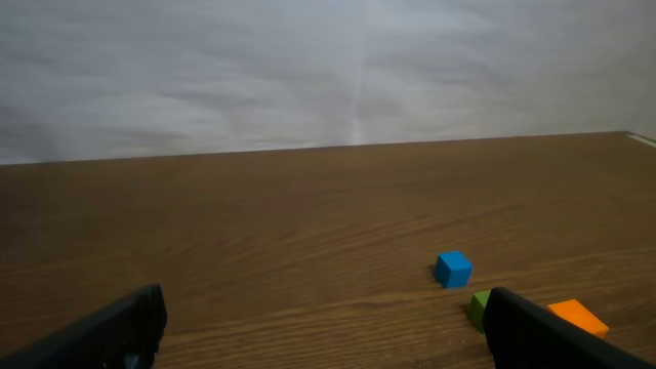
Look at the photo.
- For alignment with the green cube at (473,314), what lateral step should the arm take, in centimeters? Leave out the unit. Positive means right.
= +13
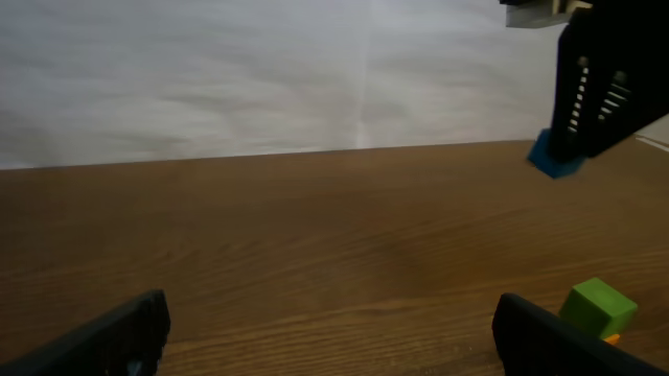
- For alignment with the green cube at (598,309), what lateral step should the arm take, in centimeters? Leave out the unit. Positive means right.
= +19
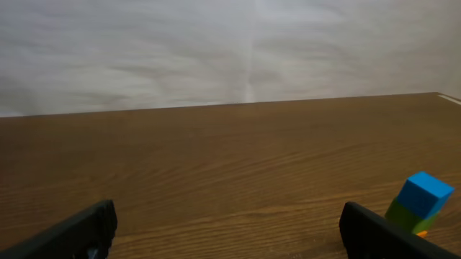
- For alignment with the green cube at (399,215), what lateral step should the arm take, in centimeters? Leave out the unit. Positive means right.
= +17
